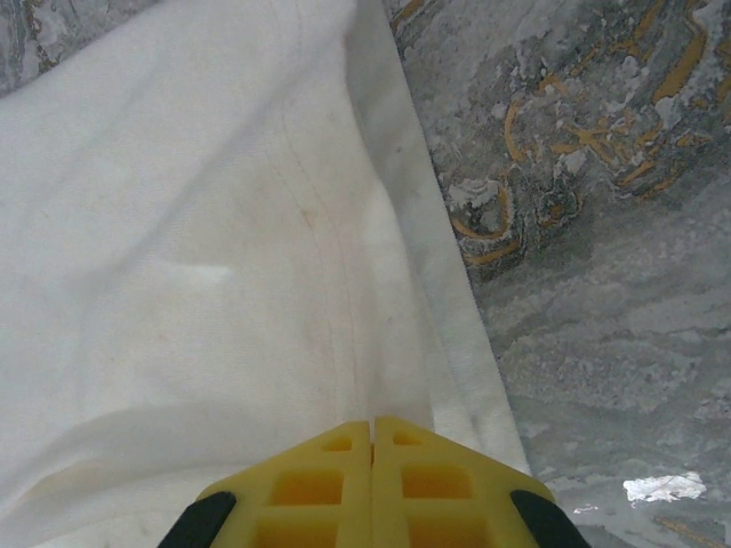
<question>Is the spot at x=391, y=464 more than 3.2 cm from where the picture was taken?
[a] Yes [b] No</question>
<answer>[a]</answer>
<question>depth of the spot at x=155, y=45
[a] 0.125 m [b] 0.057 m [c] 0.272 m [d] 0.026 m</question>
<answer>[a]</answer>
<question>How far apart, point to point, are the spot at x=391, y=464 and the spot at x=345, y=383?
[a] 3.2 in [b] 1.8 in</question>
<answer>[b]</answer>
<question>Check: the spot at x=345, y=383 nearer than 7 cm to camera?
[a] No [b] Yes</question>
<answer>[a]</answer>
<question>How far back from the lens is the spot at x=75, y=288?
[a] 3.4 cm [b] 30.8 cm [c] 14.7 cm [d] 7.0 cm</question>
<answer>[c]</answer>
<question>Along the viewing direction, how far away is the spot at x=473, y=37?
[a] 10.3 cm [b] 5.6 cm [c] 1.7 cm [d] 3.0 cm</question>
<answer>[a]</answer>
